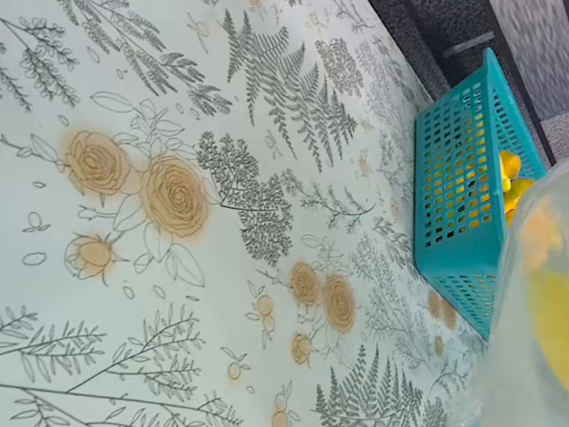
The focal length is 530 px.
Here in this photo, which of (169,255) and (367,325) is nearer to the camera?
(169,255)

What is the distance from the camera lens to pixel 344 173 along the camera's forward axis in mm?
444

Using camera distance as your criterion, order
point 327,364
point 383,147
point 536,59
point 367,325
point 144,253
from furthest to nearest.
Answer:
point 536,59
point 383,147
point 367,325
point 327,364
point 144,253

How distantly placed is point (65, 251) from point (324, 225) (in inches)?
7.46

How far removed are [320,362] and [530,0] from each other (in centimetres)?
47.5

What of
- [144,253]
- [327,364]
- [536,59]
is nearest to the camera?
[144,253]

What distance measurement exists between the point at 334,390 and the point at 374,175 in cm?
19.2

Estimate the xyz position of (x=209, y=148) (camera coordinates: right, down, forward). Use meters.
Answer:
(-0.037, -0.035, 0.328)

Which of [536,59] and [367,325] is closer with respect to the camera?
[367,325]

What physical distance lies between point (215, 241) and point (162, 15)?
11.8cm

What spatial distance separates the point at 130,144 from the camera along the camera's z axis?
0.938 feet

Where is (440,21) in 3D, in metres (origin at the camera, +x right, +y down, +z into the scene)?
(0.188, -0.220, 0.626)

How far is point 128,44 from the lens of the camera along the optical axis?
0.982ft

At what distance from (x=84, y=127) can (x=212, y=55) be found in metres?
0.10

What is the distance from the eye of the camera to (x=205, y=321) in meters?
0.29

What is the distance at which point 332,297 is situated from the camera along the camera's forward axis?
38.9 cm

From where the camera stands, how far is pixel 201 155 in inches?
12.62

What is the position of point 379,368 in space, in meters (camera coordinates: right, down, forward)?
(0.076, 0.114, 0.419)

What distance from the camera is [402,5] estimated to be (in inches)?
24.22

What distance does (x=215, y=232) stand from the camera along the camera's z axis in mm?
315

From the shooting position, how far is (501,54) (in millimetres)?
651

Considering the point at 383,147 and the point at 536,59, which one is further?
the point at 536,59

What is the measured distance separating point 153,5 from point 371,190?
228 mm
